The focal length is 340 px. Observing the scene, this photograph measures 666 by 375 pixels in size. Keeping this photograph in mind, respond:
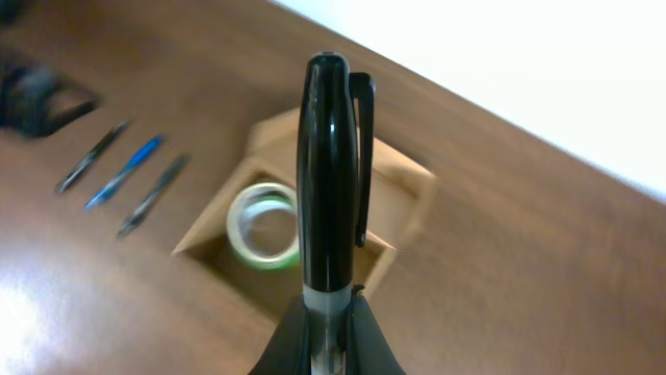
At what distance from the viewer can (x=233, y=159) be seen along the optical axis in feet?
1.62

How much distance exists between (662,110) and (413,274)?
1.084 feet

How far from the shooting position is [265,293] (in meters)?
0.44

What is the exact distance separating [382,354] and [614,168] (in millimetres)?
572

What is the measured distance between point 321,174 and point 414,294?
40.6cm

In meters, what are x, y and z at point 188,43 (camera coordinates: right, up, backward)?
(-0.234, 0.237, -0.557)

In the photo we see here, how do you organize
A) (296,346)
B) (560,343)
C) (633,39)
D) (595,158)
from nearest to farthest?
(296,346) → (633,39) → (560,343) → (595,158)

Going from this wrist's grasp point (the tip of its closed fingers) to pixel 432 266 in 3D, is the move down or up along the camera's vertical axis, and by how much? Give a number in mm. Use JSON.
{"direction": "down", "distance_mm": 70}

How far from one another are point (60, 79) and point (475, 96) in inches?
25.81

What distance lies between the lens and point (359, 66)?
53.6 centimetres

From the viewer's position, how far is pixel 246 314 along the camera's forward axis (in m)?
0.43

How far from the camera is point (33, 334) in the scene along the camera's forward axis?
0.43 m

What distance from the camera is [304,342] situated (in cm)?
7.0

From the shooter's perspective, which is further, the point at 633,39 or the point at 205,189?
the point at 205,189

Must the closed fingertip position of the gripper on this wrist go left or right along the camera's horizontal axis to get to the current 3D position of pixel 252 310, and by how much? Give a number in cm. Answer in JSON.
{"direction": "left", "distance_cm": 9.9}

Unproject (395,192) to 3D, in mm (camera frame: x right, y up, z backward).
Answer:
(92, -8, -473)

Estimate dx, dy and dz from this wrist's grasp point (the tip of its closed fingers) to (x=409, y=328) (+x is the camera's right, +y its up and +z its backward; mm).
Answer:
(100, -143, -326)

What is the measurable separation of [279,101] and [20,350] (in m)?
0.47

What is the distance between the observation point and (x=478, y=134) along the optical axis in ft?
1.63

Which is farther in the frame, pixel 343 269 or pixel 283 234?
pixel 283 234

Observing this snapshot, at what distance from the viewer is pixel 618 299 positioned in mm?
425

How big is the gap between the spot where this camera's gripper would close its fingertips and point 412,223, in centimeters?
38.2

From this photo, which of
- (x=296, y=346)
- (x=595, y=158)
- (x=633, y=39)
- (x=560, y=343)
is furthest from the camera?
(x=595, y=158)

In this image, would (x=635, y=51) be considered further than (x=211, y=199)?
No

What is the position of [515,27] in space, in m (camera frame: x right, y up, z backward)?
(0.208, 0.178, -0.376)

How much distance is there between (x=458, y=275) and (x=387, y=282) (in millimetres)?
93

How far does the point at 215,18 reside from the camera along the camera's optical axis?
57.0cm
